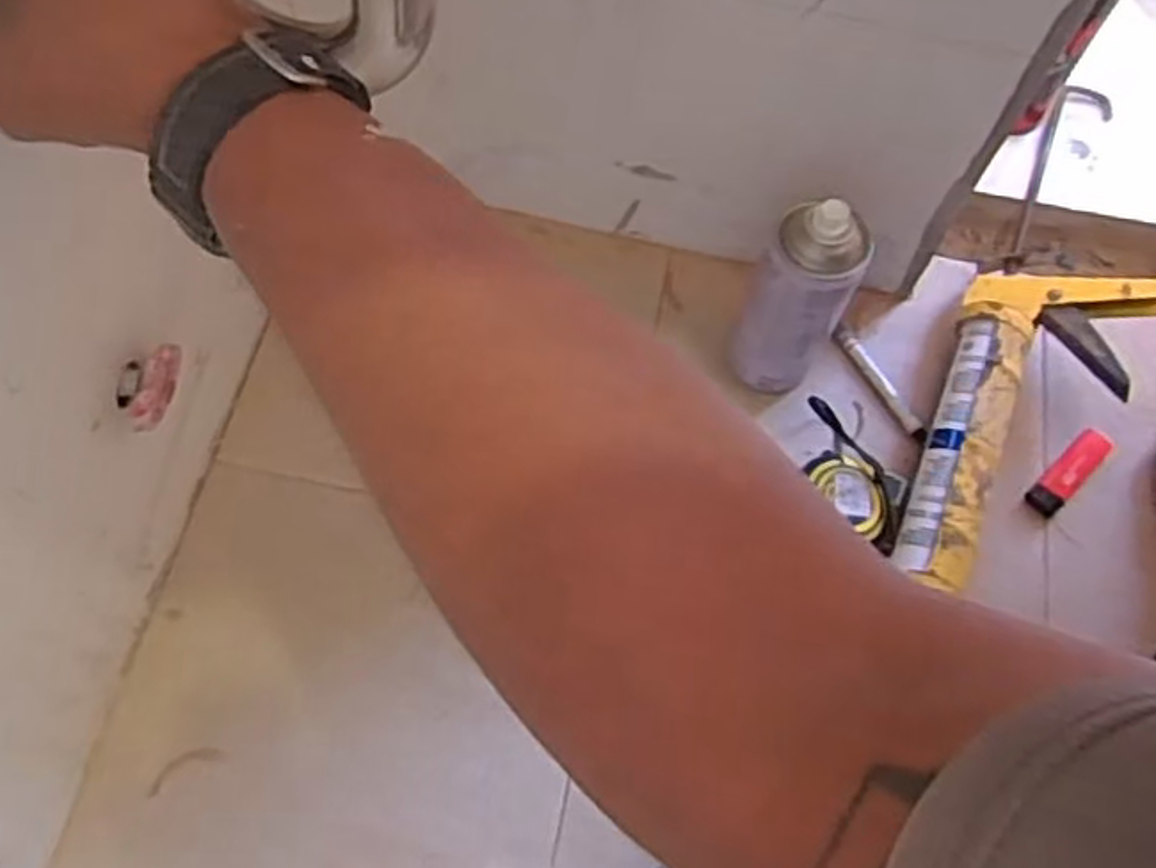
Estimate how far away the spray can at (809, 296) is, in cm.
73.0
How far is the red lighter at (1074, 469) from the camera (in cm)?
77.6
